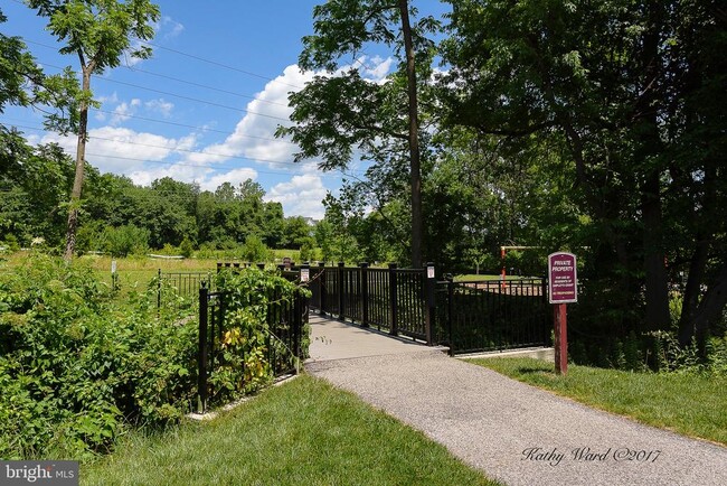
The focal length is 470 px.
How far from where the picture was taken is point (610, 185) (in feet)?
32.8

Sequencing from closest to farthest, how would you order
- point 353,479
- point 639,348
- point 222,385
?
1. point 353,479
2. point 222,385
3. point 639,348

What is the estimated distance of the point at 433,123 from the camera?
14.0m

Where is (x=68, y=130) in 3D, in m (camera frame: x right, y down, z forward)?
(-10.19, -3.89, 16.38)

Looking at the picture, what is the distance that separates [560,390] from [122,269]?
27274mm

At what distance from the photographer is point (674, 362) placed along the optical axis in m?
8.38

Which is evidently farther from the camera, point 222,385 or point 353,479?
point 222,385

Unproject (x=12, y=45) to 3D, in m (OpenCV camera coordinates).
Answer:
(-11.04, -6.22, 14.91)

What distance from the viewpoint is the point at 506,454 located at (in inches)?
145

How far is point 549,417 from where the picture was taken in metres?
4.53

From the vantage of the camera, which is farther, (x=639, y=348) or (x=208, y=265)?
(x=208, y=265)

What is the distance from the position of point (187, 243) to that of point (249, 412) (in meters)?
59.3

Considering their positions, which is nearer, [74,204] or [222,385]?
[222,385]

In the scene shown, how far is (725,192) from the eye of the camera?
851cm

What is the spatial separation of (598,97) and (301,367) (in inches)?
319

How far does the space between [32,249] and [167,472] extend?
430 cm

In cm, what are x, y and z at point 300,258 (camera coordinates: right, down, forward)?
(-572, 137, 4291)

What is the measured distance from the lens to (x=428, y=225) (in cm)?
1430

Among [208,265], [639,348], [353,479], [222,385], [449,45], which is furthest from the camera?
[208,265]

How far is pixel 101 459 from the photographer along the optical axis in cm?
442

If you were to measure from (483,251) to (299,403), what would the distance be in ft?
33.9

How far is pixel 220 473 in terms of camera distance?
337 cm

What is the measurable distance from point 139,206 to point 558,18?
78073 mm
